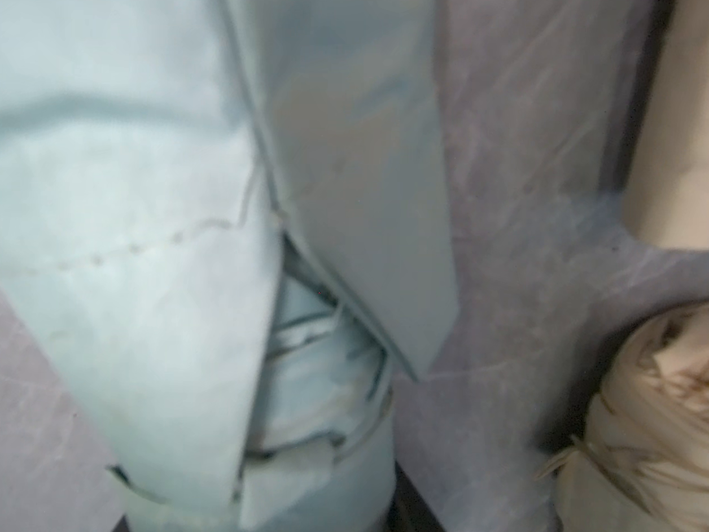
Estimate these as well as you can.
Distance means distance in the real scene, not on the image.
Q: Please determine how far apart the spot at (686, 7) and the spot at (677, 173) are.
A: Best guess: 0.027 m.
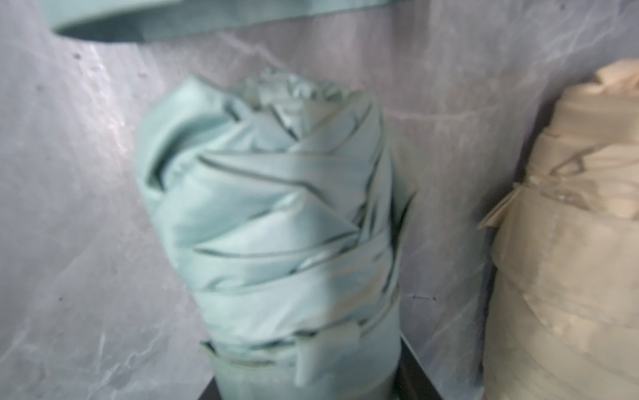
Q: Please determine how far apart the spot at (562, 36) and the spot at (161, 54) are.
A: Best guess: 0.118 m.
